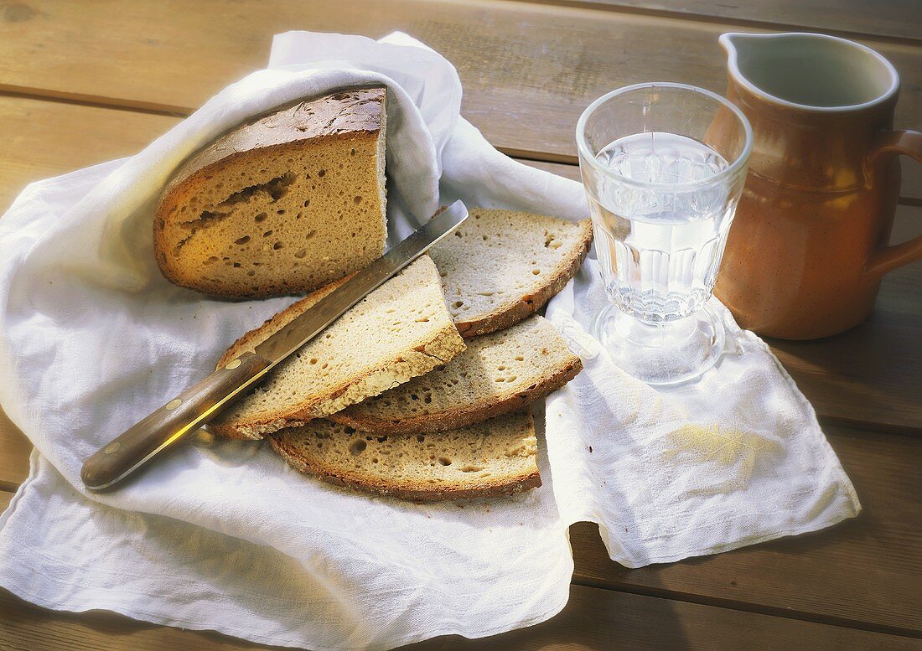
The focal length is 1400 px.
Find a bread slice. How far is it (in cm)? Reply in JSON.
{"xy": [418, 459], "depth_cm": 64.1}
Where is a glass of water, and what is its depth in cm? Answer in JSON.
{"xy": [662, 221], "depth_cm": 62.6}
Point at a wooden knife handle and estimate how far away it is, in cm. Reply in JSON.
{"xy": [171, 422], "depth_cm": 63.5}
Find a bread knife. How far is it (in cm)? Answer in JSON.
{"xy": [255, 361], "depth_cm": 66.5}
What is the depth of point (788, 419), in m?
0.648
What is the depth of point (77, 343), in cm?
67.5
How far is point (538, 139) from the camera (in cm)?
81.2
